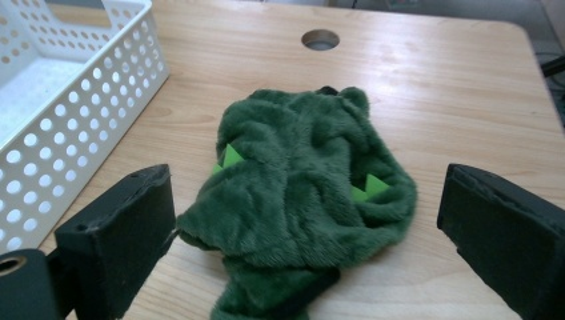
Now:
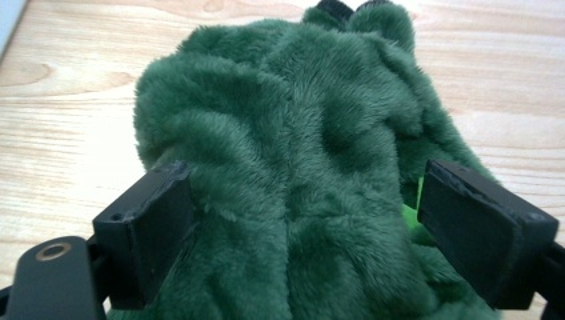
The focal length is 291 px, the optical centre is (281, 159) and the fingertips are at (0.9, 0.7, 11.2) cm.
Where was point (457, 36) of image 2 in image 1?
[404, 112]
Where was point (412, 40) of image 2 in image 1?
[367, 106]
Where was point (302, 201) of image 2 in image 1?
[297, 164]
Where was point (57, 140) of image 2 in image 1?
[169, 144]
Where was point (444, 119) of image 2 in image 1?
[380, 142]
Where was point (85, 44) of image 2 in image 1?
[191, 101]
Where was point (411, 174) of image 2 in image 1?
[362, 172]
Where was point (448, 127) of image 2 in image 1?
[383, 147]
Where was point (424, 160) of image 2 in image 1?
[370, 166]
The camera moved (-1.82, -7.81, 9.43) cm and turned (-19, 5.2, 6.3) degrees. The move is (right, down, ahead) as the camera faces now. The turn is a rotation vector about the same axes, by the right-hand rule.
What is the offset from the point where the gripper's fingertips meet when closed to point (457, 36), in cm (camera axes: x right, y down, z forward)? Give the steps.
Match in image 1: (404, 112)
Lens distortion: small
Without the rotation = (404, 112) rotated by (19, -5.2, -6.3) degrees = (375, -7)
Disparity in x = 375 - 457 = -82 px
Pixels from centre = 375 - 281 = 94 px
Depth = (focal length · move right - pixels from centre · move ahead) / disparity = (291 · (-1.82) - 94 · 9.43) / (-82) = (-529.62 - 886.42) / (-82) = -1416.04 / (-82) = 17.3 cm
Right of the camera ≈ 10.6 cm
Down from the camera ≈ -7.4 cm
Offset = (right, down, depth) - fingertips = (10.6, -7.4, 17.3) - (0.9, 0.7, 11.2) = (9.7, -8.1, 6.1) cm
Would closing now pinch that exact spot? no
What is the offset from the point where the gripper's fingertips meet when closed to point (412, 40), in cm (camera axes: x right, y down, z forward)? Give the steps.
Match in image 1: (367, 106)
Lens distortion: small
Without the rotation = (367, 106) rotated by (19, -5.2, -6.3) degrees = (335, -11)
Disparity in x = 335 - 412 = -77 px
Pixels from centre = 335 - 281 = 54 px
Depth = (focal length · move right - pixels from centre · move ahead) / disparity = (291 · (-1.82) - 54 · 9.43) / (-77) = (-529.62 - 509.22) / (-77) = -1038.84 / (-77) = 13.5 cm
Right of the camera = (x - centre x) · depth / focal length = (412 - 281) · 13.5 / 291 = 6.1 cm
Down from the camera = (y - centre y) · depth / focal length = (40 - 159) · 13.5 / 291 = -5.5 cm
Offset = (right, down, depth) - fingertips = (6.1, -5.5, 13.5) - (0.9, 0.7, 11.2) = (5.2, -6.2, 2.3) cm
Would closing now pinch that exact spot? no
